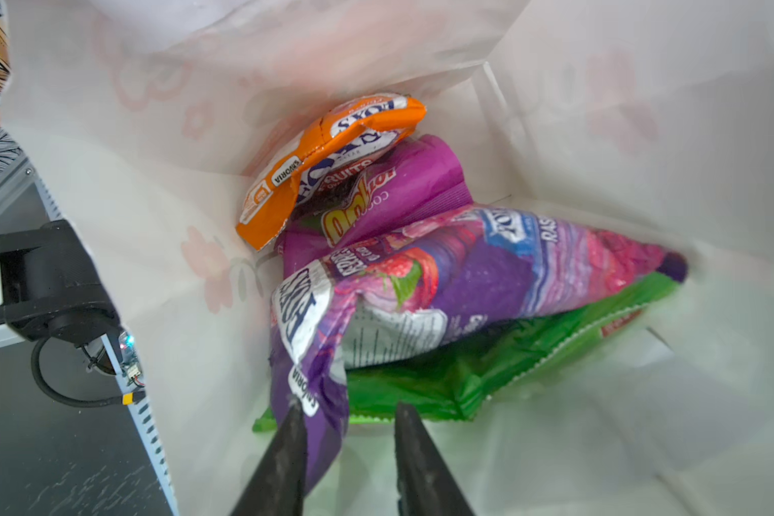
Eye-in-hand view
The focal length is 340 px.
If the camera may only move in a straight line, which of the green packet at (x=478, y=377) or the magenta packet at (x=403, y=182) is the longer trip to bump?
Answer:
the magenta packet
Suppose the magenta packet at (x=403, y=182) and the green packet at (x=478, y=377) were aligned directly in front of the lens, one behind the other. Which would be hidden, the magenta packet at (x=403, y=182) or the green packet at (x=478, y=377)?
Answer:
the magenta packet
